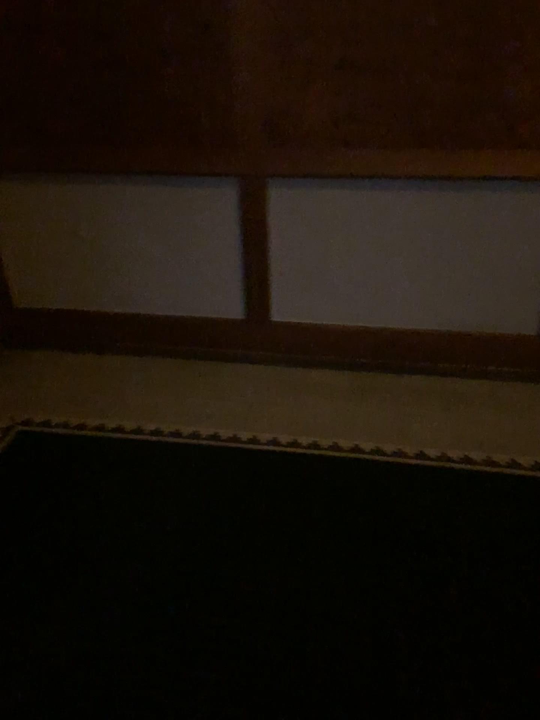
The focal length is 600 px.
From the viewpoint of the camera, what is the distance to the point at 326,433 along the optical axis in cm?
236

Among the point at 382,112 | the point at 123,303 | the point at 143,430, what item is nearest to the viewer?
the point at 382,112

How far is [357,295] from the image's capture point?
2623 mm

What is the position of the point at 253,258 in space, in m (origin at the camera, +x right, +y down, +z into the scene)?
(-0.07, -0.40, 2.60)

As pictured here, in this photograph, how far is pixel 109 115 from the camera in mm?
2396

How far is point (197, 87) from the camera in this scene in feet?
7.49

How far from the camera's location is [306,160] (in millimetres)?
2354

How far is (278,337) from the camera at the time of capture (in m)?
2.78

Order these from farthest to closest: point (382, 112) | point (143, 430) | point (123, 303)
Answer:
point (123, 303) > point (143, 430) > point (382, 112)

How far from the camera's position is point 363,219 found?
2455 mm

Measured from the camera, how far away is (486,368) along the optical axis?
2646 millimetres

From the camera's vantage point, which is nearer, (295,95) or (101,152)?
(295,95)

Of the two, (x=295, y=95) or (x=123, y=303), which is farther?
(x=123, y=303)

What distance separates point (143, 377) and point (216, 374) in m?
0.34

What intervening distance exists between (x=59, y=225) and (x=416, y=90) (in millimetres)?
1623

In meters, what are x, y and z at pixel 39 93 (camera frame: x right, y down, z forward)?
(-0.92, -1.04, 2.41)

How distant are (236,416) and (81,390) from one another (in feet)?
2.39

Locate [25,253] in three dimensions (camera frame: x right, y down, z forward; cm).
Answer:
(-114, -46, 282)

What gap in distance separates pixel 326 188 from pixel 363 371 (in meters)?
0.84

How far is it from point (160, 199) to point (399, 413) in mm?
1352

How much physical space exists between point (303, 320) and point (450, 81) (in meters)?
1.12

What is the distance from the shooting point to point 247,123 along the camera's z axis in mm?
2318
